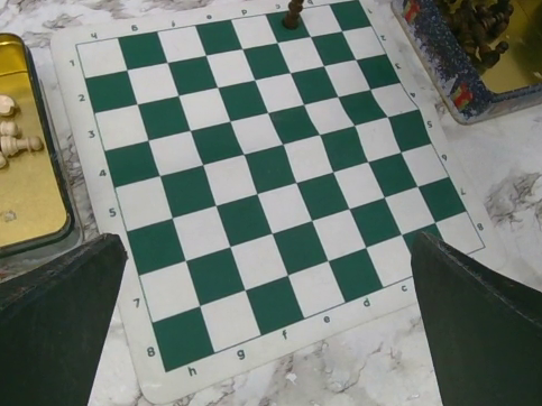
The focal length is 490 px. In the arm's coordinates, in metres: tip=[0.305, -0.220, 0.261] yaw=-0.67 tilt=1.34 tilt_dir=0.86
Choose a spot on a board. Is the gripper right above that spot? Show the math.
Board: at (273, 174)
Spot straight below the gripper: (210, 350)
Error right in the picture ≈ 0.044 m
Error up in the picture ≈ 0.149 m
Picture right, in the arm's axes = (cos(yaw), sin(yaw)) = (cos(-0.67), sin(-0.67)) = (0.784, -0.621)
Picture up, in the arm's axes = (-sin(yaw), cos(yaw)) = (0.621, 0.784)
Move = error right · picture right + error up · picture up = 0.044 · (0.784, -0.621) + 0.149 · (0.621, 0.784) = (0.127, 0.089) m
Goal = tip + move = (0.305, -0.220) + (0.127, 0.089) = (0.432, -0.131) m
Distance to move = √(0.127² + 0.089²) = 0.155 m
Lined up (within 0.02 m)? 0.155 ≥ 0.02, so no
